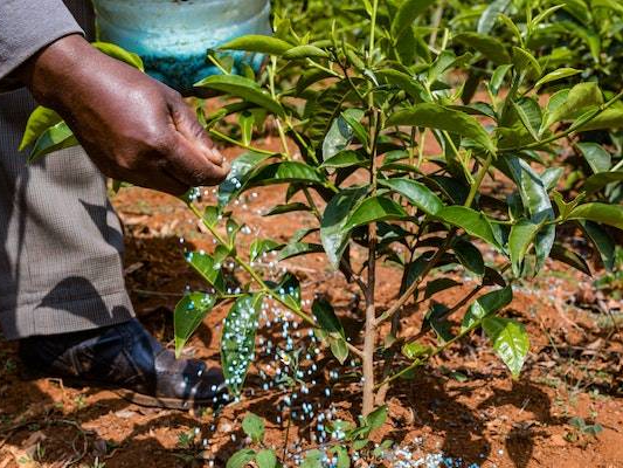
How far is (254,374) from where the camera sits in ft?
7.82

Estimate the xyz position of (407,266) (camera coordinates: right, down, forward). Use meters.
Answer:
(0.20, 0.07, 1.96)

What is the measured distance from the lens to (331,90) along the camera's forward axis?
2014mm

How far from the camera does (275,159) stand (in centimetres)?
200

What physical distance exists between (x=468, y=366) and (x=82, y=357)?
964 mm

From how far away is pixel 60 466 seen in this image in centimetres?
212

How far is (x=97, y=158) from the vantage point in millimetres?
1537

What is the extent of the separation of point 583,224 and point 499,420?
0.58 m

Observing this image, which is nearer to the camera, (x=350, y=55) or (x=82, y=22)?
(x=350, y=55)

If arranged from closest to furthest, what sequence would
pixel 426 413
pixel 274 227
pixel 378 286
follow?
1. pixel 426 413
2. pixel 378 286
3. pixel 274 227

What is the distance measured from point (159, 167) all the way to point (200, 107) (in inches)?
15.5

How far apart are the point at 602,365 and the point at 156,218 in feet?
5.73

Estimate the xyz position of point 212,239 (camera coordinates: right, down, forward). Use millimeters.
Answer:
(-333, 18, 3226)

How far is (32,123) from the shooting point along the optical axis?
5.60 feet

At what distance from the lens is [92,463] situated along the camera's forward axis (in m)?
2.12

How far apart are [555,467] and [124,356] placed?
106 centimetres

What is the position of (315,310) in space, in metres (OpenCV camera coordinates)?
(0.01, 0.16, 1.96)

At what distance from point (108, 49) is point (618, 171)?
922 millimetres

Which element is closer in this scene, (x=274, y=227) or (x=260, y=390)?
(x=260, y=390)

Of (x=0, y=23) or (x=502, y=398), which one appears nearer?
(x=0, y=23)

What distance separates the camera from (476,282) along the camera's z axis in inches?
113

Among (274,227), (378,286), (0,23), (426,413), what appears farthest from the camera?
(274,227)

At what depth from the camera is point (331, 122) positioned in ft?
6.16
